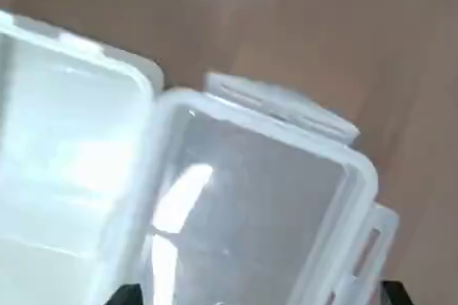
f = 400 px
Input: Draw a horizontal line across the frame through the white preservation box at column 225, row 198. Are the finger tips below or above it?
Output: Below.
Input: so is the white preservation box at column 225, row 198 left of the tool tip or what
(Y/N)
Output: Y.
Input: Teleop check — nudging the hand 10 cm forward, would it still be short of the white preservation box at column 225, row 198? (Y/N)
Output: Y.
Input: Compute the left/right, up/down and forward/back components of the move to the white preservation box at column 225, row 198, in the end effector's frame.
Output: Left 5.3 cm, down 2.6 cm and forward 23.4 cm.
